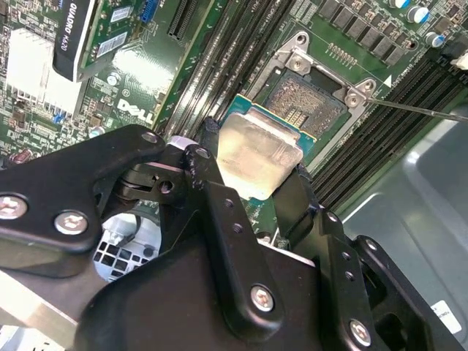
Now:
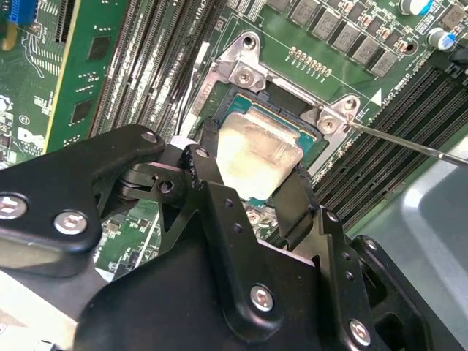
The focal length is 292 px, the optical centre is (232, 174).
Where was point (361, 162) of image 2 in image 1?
[374, 130]
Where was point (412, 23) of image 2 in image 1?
[414, 28]
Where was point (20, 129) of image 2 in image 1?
[120, 100]
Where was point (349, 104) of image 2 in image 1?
[368, 85]
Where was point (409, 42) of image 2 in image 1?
[412, 42]
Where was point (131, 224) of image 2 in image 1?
hidden
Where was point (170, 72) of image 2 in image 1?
[243, 59]
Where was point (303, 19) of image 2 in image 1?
[342, 24]
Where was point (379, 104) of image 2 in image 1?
[390, 86]
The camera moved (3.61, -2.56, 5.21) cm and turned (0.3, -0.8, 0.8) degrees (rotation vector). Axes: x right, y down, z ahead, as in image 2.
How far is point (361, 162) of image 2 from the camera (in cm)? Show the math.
Same point in image 1: (374, 130)
Lens distortion: small
With the camera's turn undone = (374, 130) rotated by (-0.3, 0.8, -0.8) degrees = (378, 129)
Disparity in y = 129 - 162 = -33 px
Pixels from centre = 129 - 174 = -45 px
Depth = (focal length * move down - pixels from centre * move ahead) / disparity = (292 * (-2.56) - (-45) * 5.21) / (-33) = (-747.52 - (-234.45)) / (-33) = -513.07 / (-33) = 15.5 cm
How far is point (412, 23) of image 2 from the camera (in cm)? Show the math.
Same point in image 1: (414, 28)
Lens distortion: small
With the camera's turn undone = (414, 28) rotated by (-0.3, 0.8, -0.8) degrees = (417, 26)
Disparity in x = 417 - 412 = 5 px, too small to triangulate
Depth ≈ 11.7 cm
